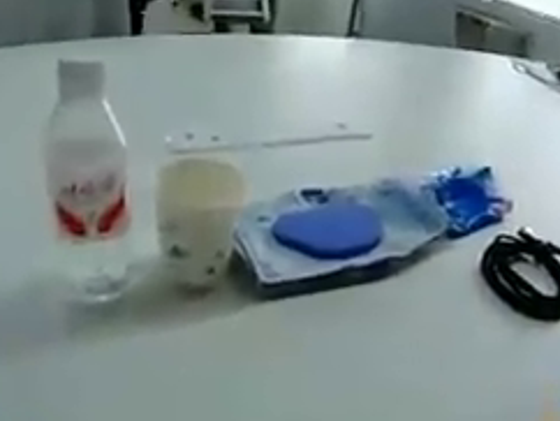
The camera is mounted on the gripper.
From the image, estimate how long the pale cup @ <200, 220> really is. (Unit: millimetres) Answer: 104mm
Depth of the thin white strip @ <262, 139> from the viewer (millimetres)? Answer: 625mm
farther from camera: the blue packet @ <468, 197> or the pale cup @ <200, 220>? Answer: the blue packet
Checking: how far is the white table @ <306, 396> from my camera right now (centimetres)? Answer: 30.3cm
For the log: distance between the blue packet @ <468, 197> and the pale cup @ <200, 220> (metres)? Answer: 0.349m
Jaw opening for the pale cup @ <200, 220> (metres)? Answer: 0.055m
